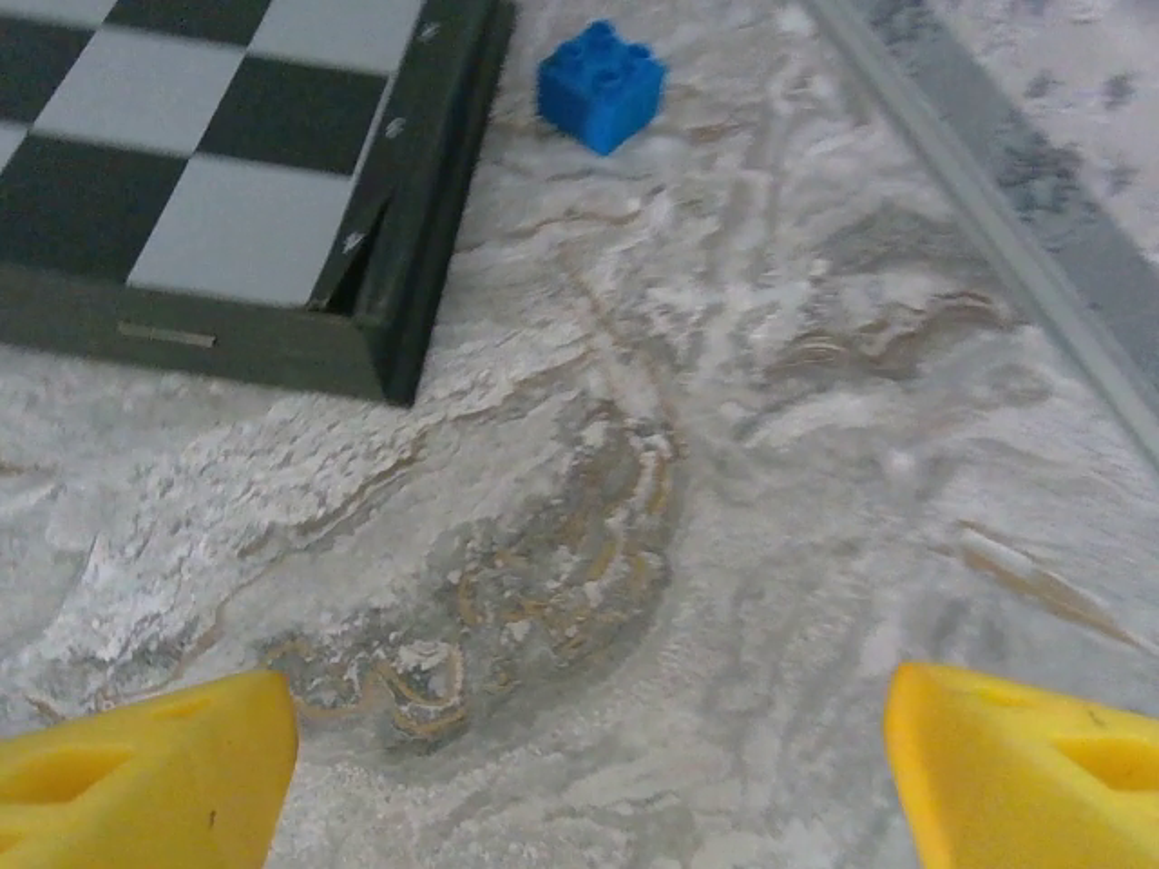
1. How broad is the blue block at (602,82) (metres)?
Around 0.040 m.
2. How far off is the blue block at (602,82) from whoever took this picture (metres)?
Around 0.230 m.
